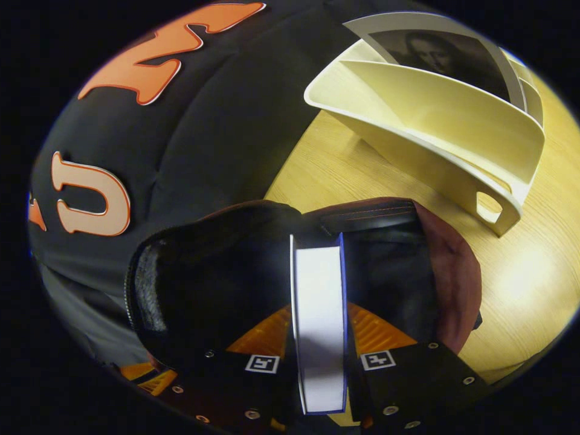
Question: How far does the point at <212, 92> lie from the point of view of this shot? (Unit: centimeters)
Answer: 29.3cm

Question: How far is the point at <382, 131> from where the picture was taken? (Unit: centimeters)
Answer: 12.7cm

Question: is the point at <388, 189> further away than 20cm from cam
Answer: yep

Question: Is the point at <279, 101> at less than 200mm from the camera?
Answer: nope

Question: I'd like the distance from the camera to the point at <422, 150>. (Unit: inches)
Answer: 4.2in

